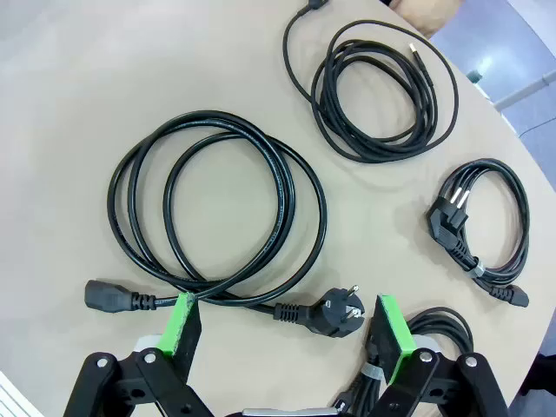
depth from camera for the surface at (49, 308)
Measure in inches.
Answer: approx. 8.5 inches
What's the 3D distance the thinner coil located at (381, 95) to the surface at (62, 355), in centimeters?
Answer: approx. 39.4 centimeters
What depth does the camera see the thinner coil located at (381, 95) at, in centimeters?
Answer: approx. 29.3 centimeters
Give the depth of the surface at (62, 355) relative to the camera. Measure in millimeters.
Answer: approx. 212 millimeters
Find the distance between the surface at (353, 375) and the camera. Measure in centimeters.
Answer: approx. 25.5 centimeters
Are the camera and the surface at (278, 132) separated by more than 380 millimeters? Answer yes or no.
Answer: no
